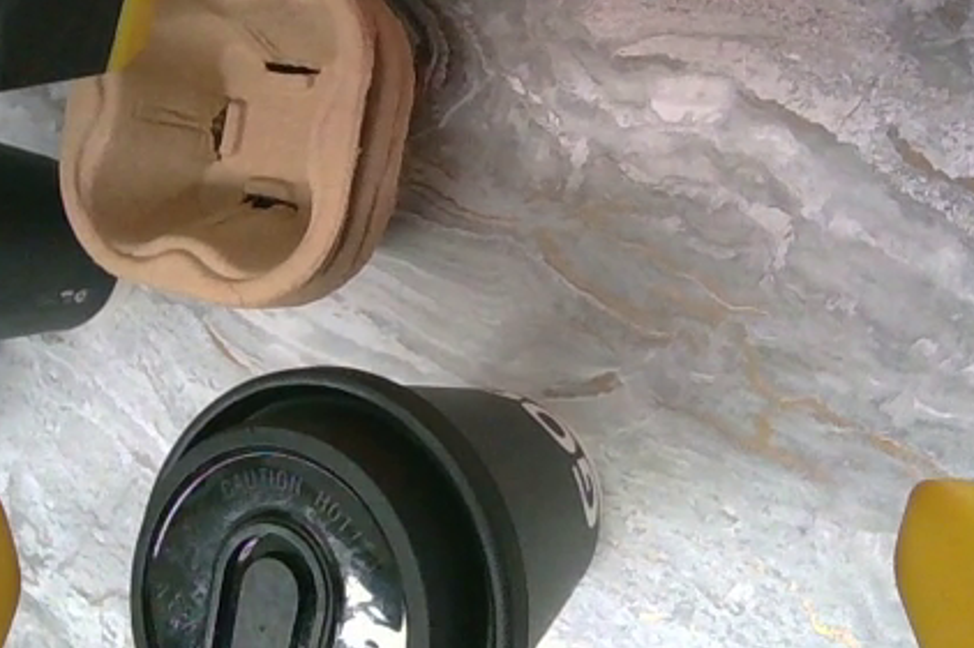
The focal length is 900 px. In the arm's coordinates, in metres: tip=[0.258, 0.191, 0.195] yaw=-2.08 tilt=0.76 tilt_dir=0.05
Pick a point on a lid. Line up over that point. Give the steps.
Lid: at (315, 605)
Spot straight below the gripper: (743, 419)
Error right in the picture ≈ -0.059 m
Error up in the picture ≈ -0.026 m
Picture right, in the arm's axes = (cos(yaw), sin(yaw)) = (cos(-2.08), sin(-2.08)) = (-0.487, -0.873)
Picture up, in the arm's axes = (-sin(yaw), cos(yaw)) = (0.873, -0.487)
Move = error right * picture right + error up * picture up = -0.059 * (-0.487, -0.873) + (-0.026) * (0.873, -0.487) = (0.006, 0.064) m
Goal = tip + move = (0.258, 0.191) + (0.006, 0.064) = (0.264, 0.255) m
Length of the move = sqrt(0.006^2 + 0.064^2) = 0.064 m
Already lined up (within 0.02 m)? 0.064 >= 0.02, so no
